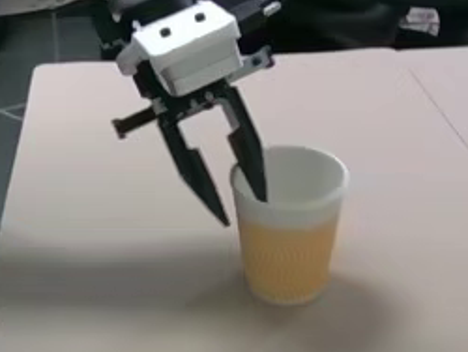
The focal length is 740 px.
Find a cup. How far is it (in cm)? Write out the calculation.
Location: (287, 231)
Endpoints: (290, 146), (290, 304)
Size in the image = 304 − 146 = 158 px
Real size ≈ 9.9 cm
Depth = focal length × real size ÷ size in the image = 740 × 9.9 ÷ 158 = 46.4 cm
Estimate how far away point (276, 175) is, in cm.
46.6
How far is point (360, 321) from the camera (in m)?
0.45
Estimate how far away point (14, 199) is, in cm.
56.6
